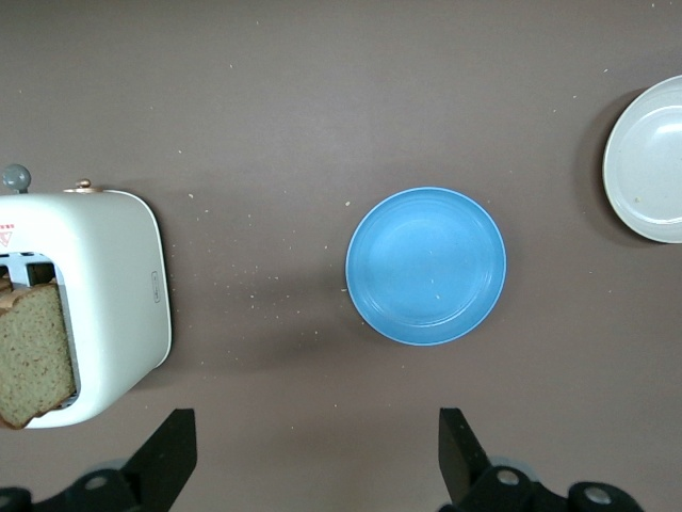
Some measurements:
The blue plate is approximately 19.8 cm in width.
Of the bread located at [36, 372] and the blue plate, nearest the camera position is the bread.
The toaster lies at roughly 37.9 cm from the camera.
